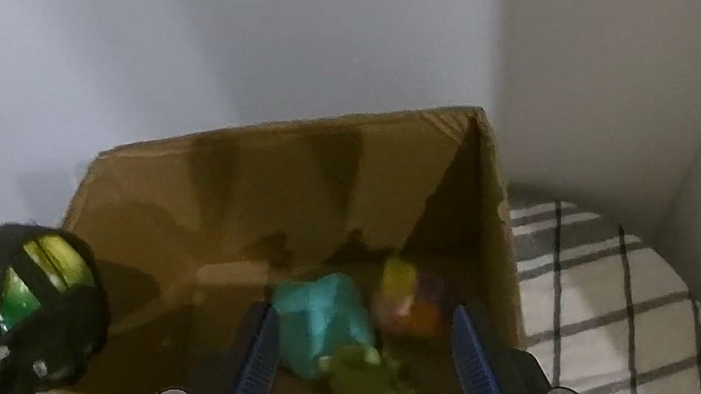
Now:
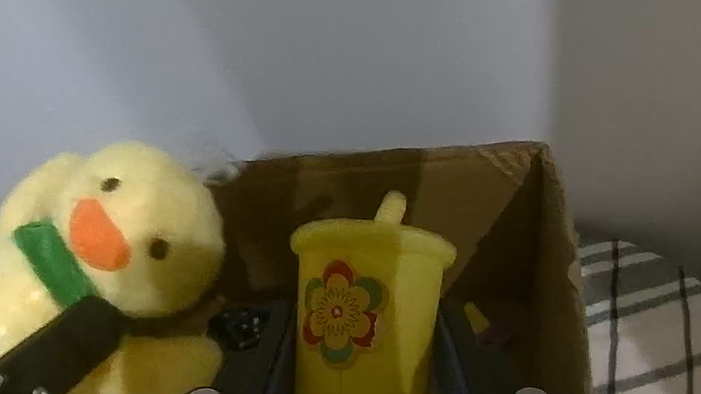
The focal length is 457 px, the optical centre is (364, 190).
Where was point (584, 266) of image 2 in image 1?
[528, 223]
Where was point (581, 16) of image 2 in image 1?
[521, 12]
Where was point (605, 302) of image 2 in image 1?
[549, 256]
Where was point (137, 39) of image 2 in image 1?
[144, 29]
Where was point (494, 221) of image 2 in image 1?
[446, 177]
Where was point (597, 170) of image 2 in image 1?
[541, 141]
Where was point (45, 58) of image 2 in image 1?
[55, 45]
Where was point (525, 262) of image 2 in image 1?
[474, 213]
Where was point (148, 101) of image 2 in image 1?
[149, 83]
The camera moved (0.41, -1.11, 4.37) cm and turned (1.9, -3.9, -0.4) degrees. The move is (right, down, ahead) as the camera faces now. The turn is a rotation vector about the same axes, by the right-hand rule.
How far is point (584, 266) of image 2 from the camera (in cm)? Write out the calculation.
In image 1: (528, 223)
Lens distortion: too large to triangulate
Depth ≈ 27.0 cm
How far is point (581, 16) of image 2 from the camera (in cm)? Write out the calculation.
In image 1: (521, 12)
Lens distortion: too large to triangulate
Depth ≈ 17.4 cm
